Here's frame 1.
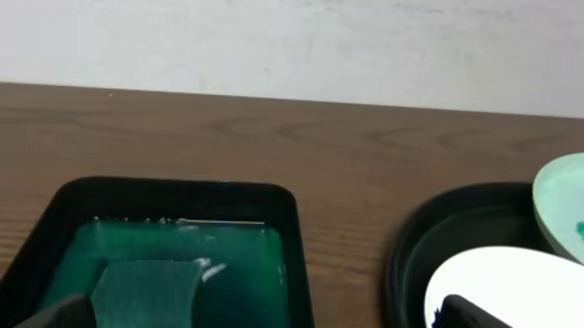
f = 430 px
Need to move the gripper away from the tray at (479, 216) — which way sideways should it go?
left

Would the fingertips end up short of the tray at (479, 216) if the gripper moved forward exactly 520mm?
no

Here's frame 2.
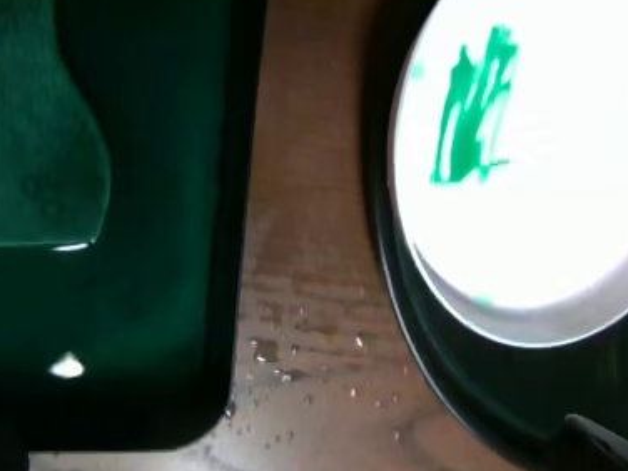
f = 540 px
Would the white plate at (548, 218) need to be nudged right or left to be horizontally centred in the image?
left

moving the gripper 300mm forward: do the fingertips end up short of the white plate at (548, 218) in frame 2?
no

